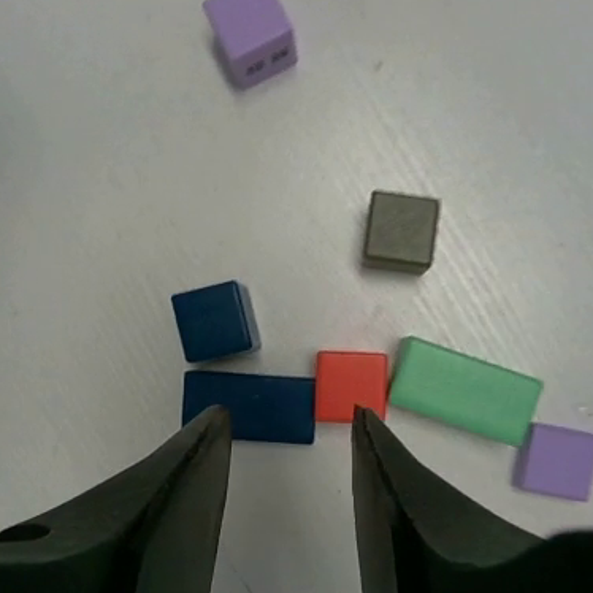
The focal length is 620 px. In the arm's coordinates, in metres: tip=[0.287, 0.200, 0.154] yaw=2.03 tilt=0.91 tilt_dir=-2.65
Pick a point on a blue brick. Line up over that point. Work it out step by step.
Blue brick: at (271, 408)
Going straight down, the gripper lands at: (312, 400)
Error right in the picture ≈ -0.019 m
Error up in the picture ≈ -0.004 m
Picture right, in the arm's axes = (cos(yaw), sin(yaw)) = (cos(2.03), sin(2.03)) = (-0.443, 0.896)
Picture up, in the arm's axes = (-sin(yaw), cos(yaw)) = (-0.896, -0.443)
Move = error right × picture right + error up × picture up = -0.019 × (-0.443, 0.896) + (-0.004) × (-0.896, -0.443) = (0.012, -0.015) m
Target = tip + move = (0.287, 0.200) + (0.012, -0.015) = (0.299, 0.185) m
Length of the move = √(0.012² + (-0.015)²) = 0.019 m
Lined up before the move (within 0.02 m)? 0.019 < 0.02, so yes
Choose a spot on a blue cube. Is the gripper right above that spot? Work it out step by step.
Blue cube: at (214, 316)
Going straight down, the gripper lands at: (312, 400)
Error right in the picture ≈ -0.042 m
Error up in the picture ≈ 0.035 m
Picture right, in the arm's axes = (cos(yaw), sin(yaw)) = (cos(2.03), sin(2.03)) = (-0.443, 0.896)
Picture up, in the arm's axes = (-sin(yaw), cos(yaw)) = (-0.896, -0.443)
Move = error right × picture right + error up × picture up = -0.042 × (-0.443, 0.896) + 0.035 × (-0.896, -0.443) = (-0.013, -0.053) m
Target = tip + move = (0.287, 0.200) + (-0.013, -0.053) = (0.274, 0.147) m
Length of the move = √((-0.013)² + (-0.053)²) = 0.055 m
Lined up (within 0.02 m)? 0.055 ≥ 0.02, so no
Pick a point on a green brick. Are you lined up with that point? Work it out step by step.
Green brick: at (476, 395)
Going straight down, the gripper lands at: (312, 400)
Error right in the picture ≈ 0.068 m
Error up in the picture ≈ 0.003 m
Picture right, in the arm's axes = (cos(yaw), sin(yaw)) = (cos(2.03), sin(2.03)) = (-0.443, 0.896)
Picture up, in the arm's axes = (-sin(yaw), cos(yaw)) = (-0.896, -0.443)
Move = error right × picture right + error up × picture up = 0.068 × (-0.443, 0.896) + 0.003 × (-0.896, -0.443) = (-0.033, 0.060) m
Target = tip + move = (0.287, 0.200) + (-0.033, 0.060) = (0.254, 0.260) m
Length of the move = √((-0.033)² + 0.060²) = 0.068 m
Lined up (within 0.02 m)? 0.068 ≥ 0.02, so no
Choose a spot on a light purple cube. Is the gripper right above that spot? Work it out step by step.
Light purple cube: at (254, 30)
Going straight down, the gripper lands at: (312, 400)
Error right in the picture ≈ -0.026 m
Error up in the picture ≈ 0.156 m
Picture right, in the arm's axes = (cos(yaw), sin(yaw)) = (cos(2.03), sin(2.03)) = (-0.443, 0.896)
Picture up, in the arm's axes = (-sin(yaw), cos(yaw)) = (-0.896, -0.443)
Move = error right × picture right + error up × picture up = -0.026 × (-0.443, 0.896) + 0.156 × (-0.896, -0.443) = (-0.128, -0.092) m
Target = tip + move = (0.287, 0.200) + (-0.128, -0.092) = (0.159, 0.108) m
Length of the move = √((-0.128)² + (-0.092)²) = 0.158 m
Lined up (within 0.02 m)? 0.158 ≥ 0.02, so no
